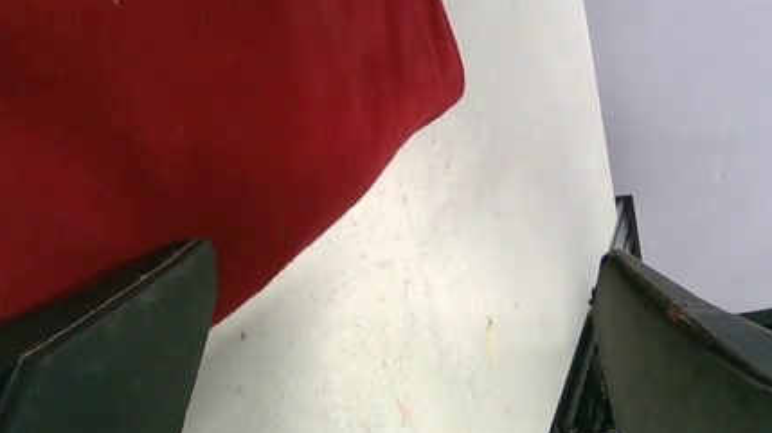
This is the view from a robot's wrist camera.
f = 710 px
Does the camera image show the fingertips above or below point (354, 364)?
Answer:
Above.
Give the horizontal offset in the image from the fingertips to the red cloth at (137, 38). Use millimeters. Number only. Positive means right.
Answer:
-54
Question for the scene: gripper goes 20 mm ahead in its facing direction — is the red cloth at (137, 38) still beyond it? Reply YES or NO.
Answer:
YES.
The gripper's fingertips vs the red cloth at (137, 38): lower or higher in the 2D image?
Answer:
Lower.
